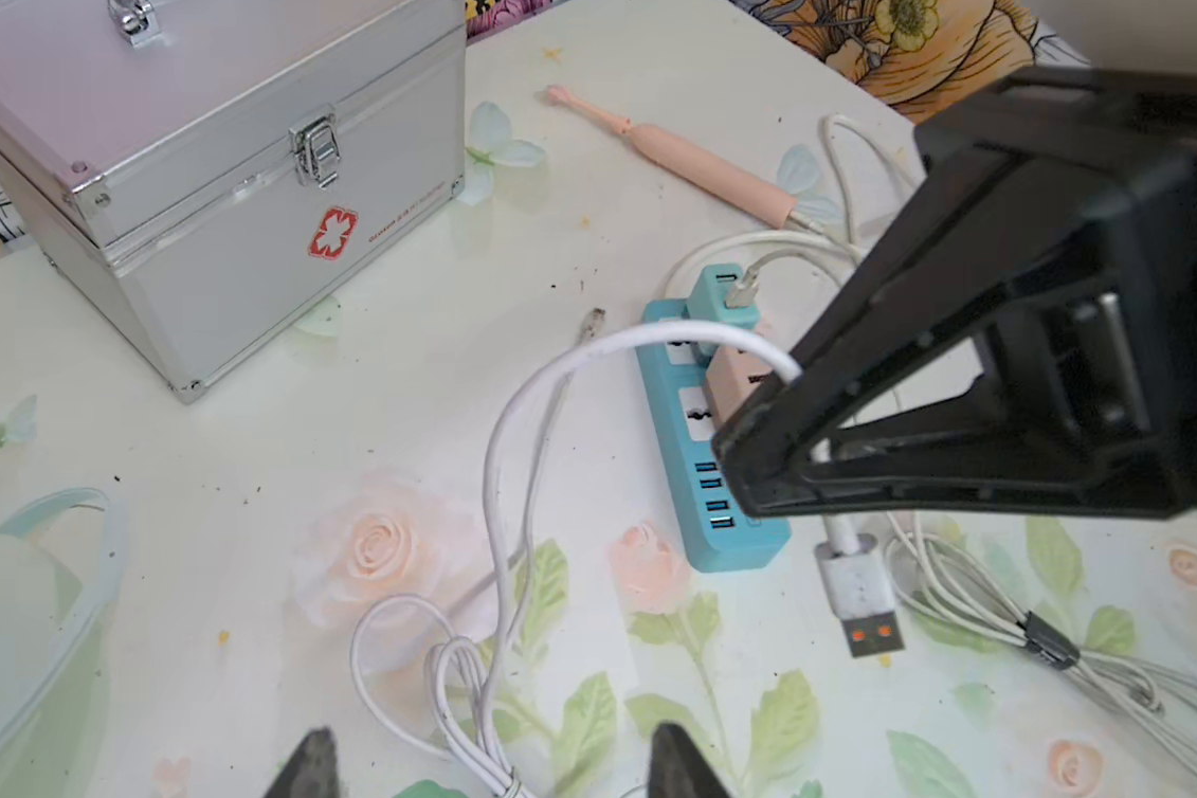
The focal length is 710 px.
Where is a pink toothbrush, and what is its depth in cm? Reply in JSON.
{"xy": [730, 183], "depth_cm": 55.1}
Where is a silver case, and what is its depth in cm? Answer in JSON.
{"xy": [138, 143], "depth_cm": 32.7}
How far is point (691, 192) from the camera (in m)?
0.571
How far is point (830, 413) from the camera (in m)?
0.146
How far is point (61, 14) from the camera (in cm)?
37.9
